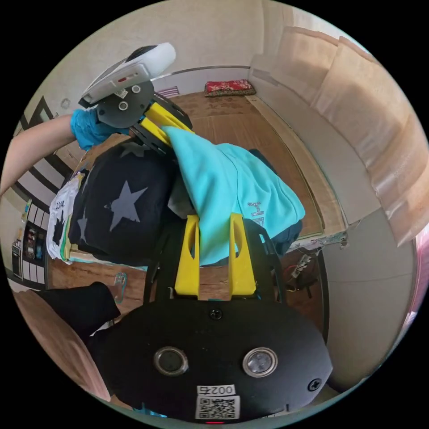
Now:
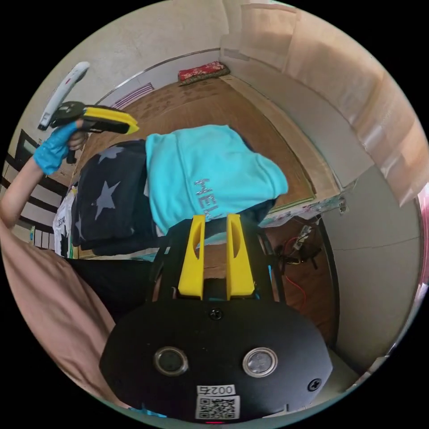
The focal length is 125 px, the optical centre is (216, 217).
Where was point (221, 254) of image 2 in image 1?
[218, 271]
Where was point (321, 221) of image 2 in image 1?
[320, 253]
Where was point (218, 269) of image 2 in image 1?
[214, 288]
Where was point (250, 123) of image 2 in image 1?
[272, 151]
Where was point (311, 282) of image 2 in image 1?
[303, 310]
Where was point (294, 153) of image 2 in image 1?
[310, 187]
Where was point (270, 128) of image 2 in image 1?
[290, 159]
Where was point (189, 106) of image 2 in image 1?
[213, 120]
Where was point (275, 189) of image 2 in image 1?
moved
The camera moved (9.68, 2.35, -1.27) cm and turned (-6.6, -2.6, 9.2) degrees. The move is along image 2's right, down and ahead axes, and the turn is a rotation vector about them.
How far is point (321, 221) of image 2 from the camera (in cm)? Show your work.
Same point in image 1: (320, 253)
Lens distortion: too large to triangulate
Estimated depth ≈ 85.4 cm
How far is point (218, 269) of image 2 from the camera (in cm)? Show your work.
Same point in image 1: (214, 288)
Lens distortion: too large to triangulate
Estimated depth ≈ 105.9 cm
